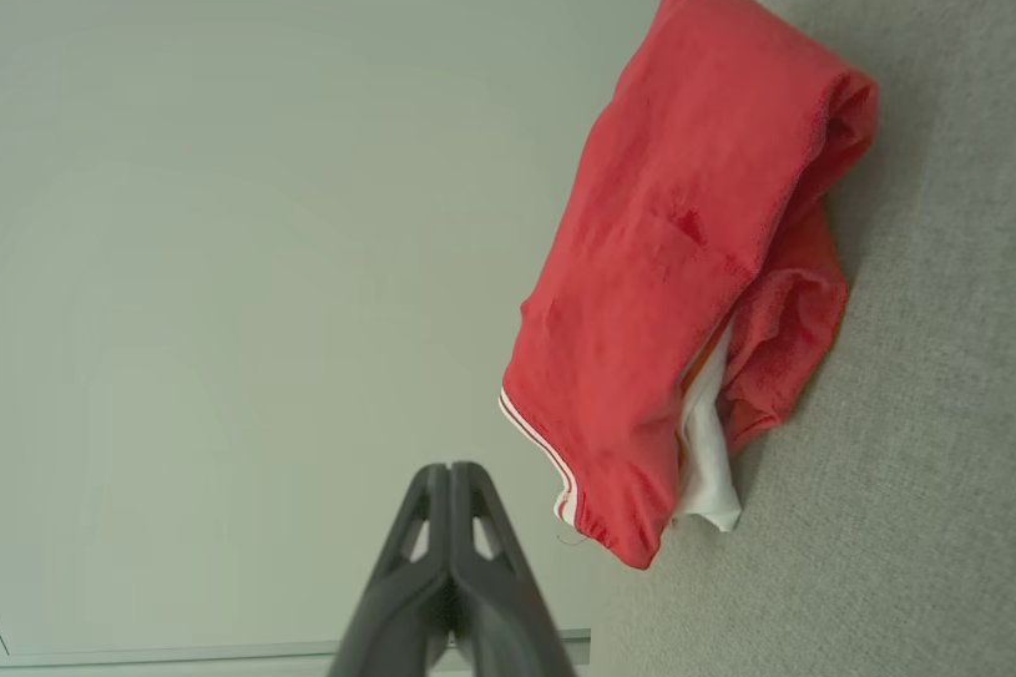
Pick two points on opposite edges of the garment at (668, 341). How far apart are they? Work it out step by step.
True size: about 19.9 cm
Edges: (592, 536), (792, 28)
Size in the image = sqrt((792 - 592)^2 + (536 - 28)^2) = 546 px
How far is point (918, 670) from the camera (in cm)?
14.9
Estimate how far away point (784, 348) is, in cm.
19.7
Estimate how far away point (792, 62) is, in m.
0.160
